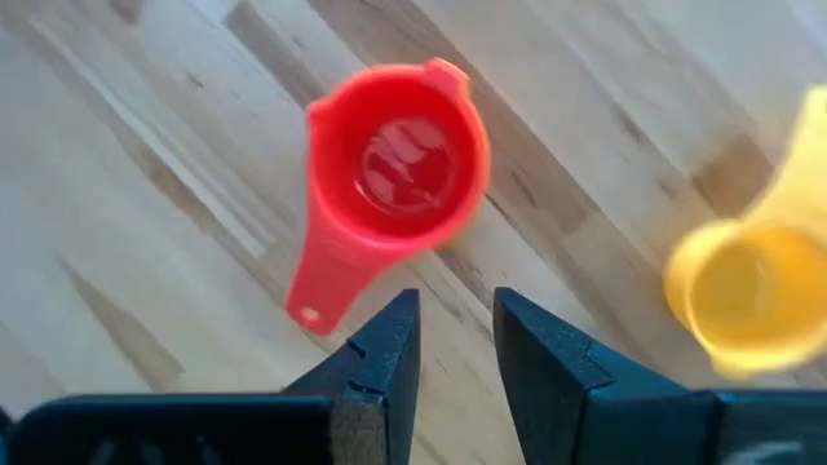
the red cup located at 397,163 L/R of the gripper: Left.
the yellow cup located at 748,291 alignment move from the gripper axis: 0.173 meters right, 0.057 meters down.
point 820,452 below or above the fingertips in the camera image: Below.
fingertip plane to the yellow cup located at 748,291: 0.111 meters.
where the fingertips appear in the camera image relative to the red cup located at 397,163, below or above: Below.
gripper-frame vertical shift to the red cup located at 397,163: 0.010 meters up.
